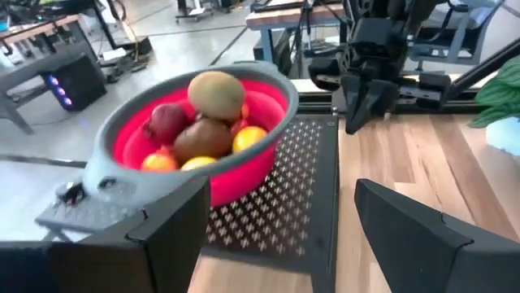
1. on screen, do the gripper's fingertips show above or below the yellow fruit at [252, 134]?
Below
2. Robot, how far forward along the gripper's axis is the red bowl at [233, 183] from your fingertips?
Roughly 0.112 m
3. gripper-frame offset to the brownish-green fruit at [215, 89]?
0.059 m to the left, 0.020 m up and 0.183 m forward
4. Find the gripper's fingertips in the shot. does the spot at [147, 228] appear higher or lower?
Lower
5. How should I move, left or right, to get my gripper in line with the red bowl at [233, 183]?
Left
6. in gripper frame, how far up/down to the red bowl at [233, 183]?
0.053 m down
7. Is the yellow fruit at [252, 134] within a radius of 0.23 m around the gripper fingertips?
Yep
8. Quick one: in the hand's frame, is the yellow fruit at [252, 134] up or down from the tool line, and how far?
0.027 m down
